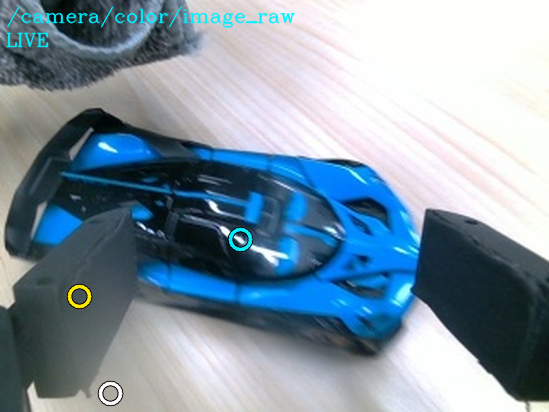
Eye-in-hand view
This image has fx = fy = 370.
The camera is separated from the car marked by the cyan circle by 12.5 centimetres.
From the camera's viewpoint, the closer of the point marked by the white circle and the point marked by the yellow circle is the point marked by the yellow circle.
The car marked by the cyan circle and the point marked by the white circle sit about 7.2 centimetres from each other.
